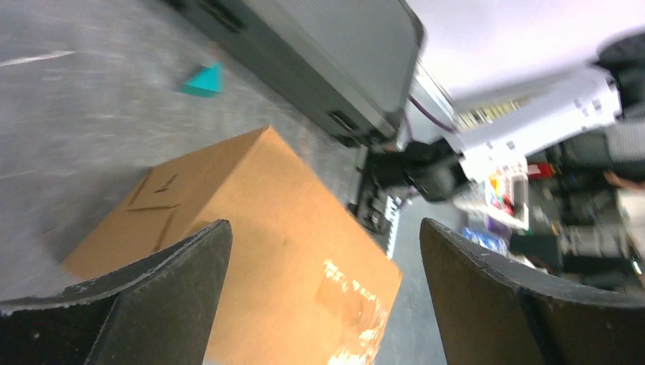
[request] Is the fingertip distance to the teal block near (202, 87) shorter than 10 cm?
[reply] no
[request] Is the fingertip distance to the box near (312, 283) shorter than 10 cm?
[reply] yes
